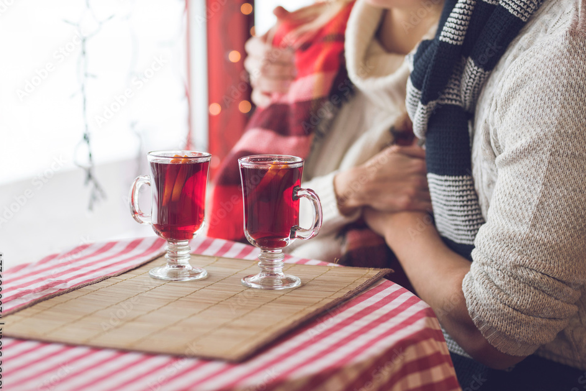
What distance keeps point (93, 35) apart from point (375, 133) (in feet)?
3.80

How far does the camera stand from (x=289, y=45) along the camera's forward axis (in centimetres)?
169

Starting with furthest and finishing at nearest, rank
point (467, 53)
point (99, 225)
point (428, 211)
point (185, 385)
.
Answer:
point (99, 225), point (428, 211), point (467, 53), point (185, 385)

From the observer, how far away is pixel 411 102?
1119 millimetres

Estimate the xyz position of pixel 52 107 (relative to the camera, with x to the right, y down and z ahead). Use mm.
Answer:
(-830, -302, 1903)

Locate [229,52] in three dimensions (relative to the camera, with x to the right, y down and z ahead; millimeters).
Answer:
(-293, -661, 2547)

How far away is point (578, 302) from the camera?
87cm

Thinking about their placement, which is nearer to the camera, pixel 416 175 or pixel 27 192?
pixel 416 175

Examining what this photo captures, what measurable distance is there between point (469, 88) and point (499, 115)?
14 centimetres

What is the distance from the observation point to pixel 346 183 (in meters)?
1.32

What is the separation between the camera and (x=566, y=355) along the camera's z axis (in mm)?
902

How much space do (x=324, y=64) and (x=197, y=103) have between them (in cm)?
120

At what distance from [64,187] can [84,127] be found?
0.92 ft

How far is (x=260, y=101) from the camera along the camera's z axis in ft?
5.50

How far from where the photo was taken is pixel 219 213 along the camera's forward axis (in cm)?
153

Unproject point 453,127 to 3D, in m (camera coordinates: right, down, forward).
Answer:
(0.30, -0.13, 1.04)

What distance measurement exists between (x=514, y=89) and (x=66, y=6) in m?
1.62

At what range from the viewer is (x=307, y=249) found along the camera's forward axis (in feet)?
4.66

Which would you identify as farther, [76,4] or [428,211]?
[76,4]

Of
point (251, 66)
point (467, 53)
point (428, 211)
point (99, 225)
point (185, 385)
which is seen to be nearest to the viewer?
point (185, 385)

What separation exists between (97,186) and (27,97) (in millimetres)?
362

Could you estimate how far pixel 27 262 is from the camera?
91cm
